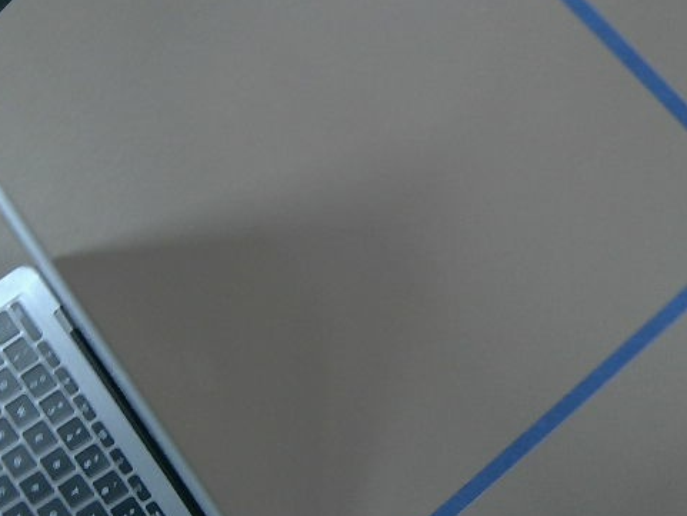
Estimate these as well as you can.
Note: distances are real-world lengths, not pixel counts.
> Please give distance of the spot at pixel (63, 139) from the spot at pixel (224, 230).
11.1 centimeters
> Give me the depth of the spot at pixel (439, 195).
38.4 centimeters
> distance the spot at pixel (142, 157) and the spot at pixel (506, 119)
21.4 centimeters
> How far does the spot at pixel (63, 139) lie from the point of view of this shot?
39.5 centimeters
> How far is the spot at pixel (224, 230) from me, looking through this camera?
39.2 centimeters
